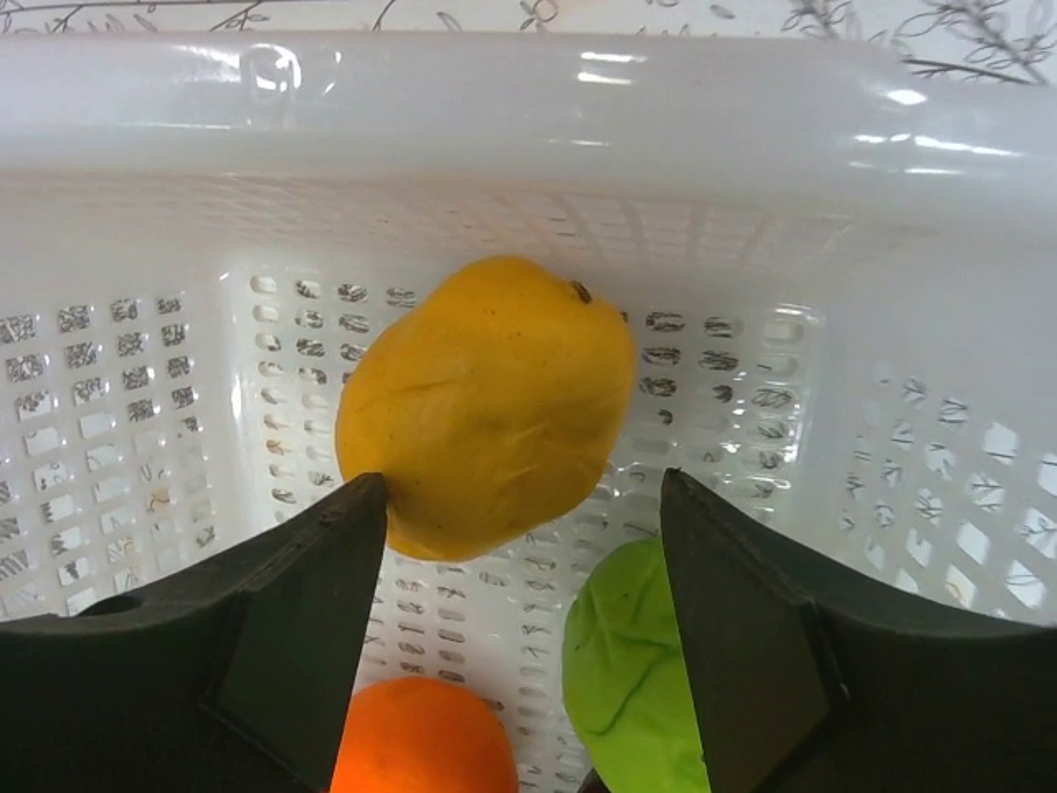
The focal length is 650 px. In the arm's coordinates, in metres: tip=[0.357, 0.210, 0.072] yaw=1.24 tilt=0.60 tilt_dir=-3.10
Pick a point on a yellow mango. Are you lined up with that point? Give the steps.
Yellow mango: pixel (488, 405)
Spot straight below the gripper: (523, 487)
Error right in the picture ≈ -0.006 m
Error up in the picture ≈ 0.022 m
Picture right, in the arm's axes = (cos(yaw), sin(yaw)) = (cos(1.24), sin(1.24)) = (0.325, 0.946)
Picture up, in the arm's axes = (-sin(yaw), cos(yaw)) = (-0.946, 0.325)
Move = error right × picture right + error up × picture up = -0.006 × (0.325, 0.946) + 0.022 × (-0.946, 0.325) = (-0.023, 0.001) m
New position = tip + move = (0.357, 0.210) + (-0.023, 0.001) = (0.334, 0.211) m
Length of the move = √((-0.023)² + 0.001²) = 0.023 m
Lined up (within 0.02 m)? 0.023 ≥ 0.02, so no
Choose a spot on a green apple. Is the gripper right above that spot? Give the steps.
Green apple: pixel (636, 678)
Spot straight below the gripper: (523, 487)
Error right in the picture ≈ 0.029 m
Error up in the picture ≈ -0.043 m
Picture right, in the arm's axes = (cos(yaw), sin(yaw)) = (cos(1.24), sin(1.24)) = (0.325, 0.946)
Picture up, in the arm's axes = (-sin(yaw), cos(yaw)) = (-0.946, 0.325)
Move = error right × picture right + error up × picture up = 0.029 × (0.325, 0.946) + (-0.043) × (-0.946, 0.325) = (0.050, 0.013) m
New position = tip + move = (0.357, 0.210) + (0.050, 0.013) = (0.407, 0.223) m
Length of the move = √(0.050² + 0.013²) = 0.052 m
Lined up (within 0.02 m)? 0.052 ≥ 0.02, so no
